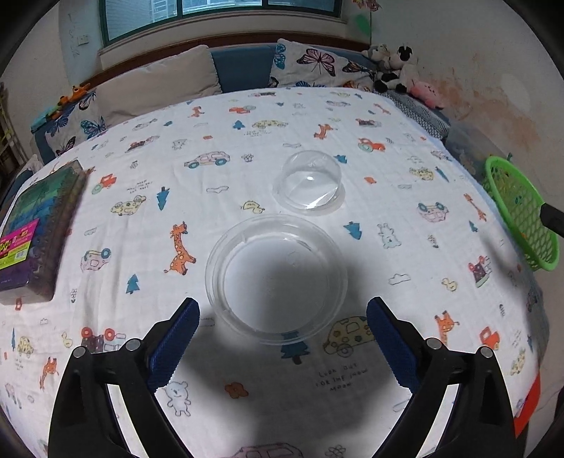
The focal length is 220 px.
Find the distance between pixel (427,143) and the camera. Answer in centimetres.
Around 30.1 cm.

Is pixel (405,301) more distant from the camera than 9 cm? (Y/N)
Y.

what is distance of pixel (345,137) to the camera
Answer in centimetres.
Around 27.2 cm.

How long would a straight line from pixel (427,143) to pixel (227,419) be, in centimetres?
Around 46.4 cm.

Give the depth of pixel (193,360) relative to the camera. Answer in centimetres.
Around 12.0 cm.

